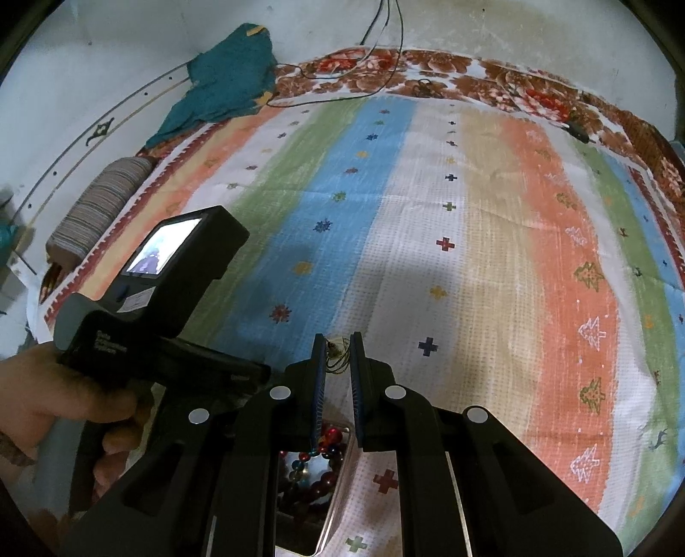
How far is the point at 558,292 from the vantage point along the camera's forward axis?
0.207m

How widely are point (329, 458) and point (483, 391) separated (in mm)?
132

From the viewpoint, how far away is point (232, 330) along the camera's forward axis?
24.6cm

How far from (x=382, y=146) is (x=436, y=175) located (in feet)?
0.388

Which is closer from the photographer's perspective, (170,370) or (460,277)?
(170,370)

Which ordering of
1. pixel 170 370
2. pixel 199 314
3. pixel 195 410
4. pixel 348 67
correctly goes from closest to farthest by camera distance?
pixel 195 410 < pixel 170 370 < pixel 199 314 < pixel 348 67

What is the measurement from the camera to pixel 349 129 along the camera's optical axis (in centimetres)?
44.2

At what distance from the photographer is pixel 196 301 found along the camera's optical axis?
0.114 meters

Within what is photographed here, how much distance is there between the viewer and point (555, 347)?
18.1 centimetres

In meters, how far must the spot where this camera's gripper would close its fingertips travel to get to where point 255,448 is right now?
0.079

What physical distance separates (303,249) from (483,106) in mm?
566

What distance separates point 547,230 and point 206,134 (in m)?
0.814

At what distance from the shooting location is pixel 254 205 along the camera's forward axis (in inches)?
13.93

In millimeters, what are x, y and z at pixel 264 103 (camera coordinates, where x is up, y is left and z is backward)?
(531, 231, -638)

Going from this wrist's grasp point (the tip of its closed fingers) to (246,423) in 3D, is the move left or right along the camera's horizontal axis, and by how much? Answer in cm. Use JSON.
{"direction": "left", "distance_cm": 2.8}

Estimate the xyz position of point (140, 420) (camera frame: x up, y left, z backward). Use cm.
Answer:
(-7.8, 11.1, -9.8)

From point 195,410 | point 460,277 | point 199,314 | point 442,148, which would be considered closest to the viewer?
point 195,410

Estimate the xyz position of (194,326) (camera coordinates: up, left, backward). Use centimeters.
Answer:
(-5.0, 15.9, -25.0)

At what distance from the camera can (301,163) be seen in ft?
1.304

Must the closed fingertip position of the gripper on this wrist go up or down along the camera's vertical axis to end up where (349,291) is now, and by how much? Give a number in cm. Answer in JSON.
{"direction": "up", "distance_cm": 2.5}

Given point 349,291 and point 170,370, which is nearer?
point 170,370

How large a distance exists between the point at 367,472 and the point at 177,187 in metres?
0.570

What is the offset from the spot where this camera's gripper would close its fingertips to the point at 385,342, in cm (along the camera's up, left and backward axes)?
(-1.6, -3.6, -8.9)

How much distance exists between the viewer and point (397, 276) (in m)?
0.251

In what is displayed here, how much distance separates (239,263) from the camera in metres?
0.295

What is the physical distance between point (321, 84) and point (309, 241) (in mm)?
640

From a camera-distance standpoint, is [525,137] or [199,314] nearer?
[199,314]
